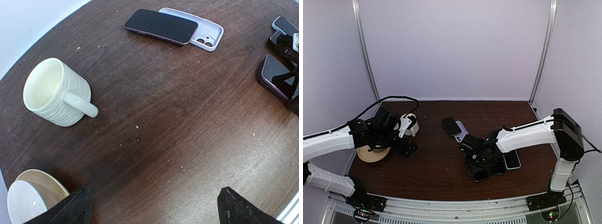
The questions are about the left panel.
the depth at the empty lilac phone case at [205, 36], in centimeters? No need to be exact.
Looks like 28 centimeters.
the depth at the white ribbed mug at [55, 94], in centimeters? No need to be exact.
Looks like 19 centimeters.
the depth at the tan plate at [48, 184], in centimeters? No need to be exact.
Looks like 21 centimeters.
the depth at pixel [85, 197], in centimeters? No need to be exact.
Looks like 9 centimeters.
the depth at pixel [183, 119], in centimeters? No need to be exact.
Looks like 24 centimeters.
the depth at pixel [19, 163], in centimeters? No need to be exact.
Looks like 26 centimeters.
